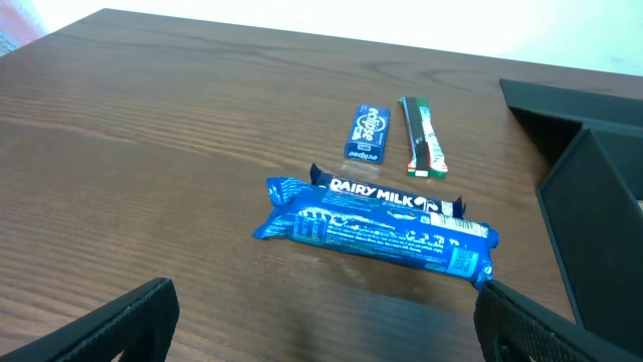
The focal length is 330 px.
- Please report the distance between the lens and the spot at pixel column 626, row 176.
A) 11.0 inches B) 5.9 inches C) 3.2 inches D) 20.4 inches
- A)
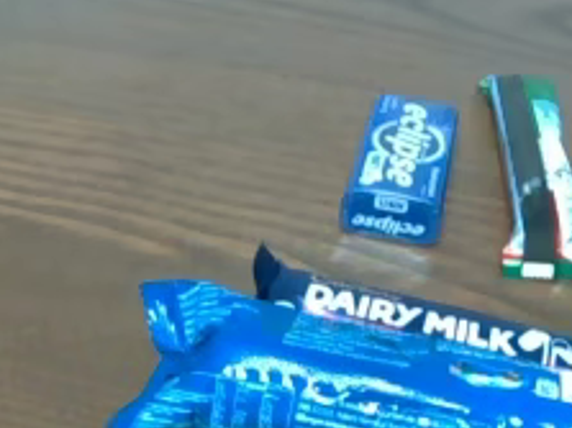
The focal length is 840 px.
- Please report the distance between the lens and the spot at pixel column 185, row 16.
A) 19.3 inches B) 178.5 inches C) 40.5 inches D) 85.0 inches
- A)
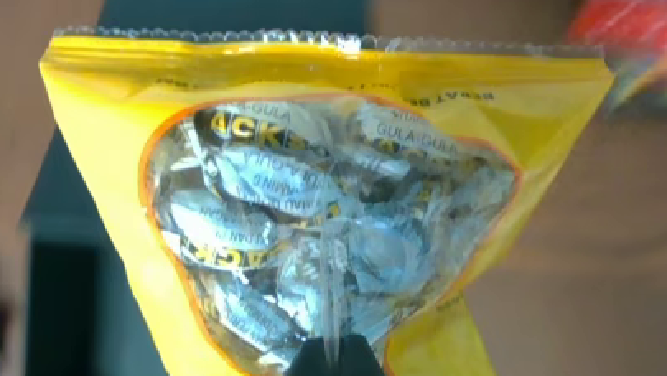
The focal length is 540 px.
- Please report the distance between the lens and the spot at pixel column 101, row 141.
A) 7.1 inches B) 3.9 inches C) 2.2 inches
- B)
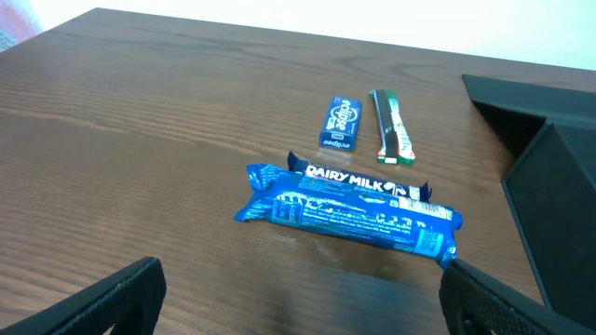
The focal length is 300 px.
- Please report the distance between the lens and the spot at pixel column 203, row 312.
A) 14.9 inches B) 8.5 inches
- B)
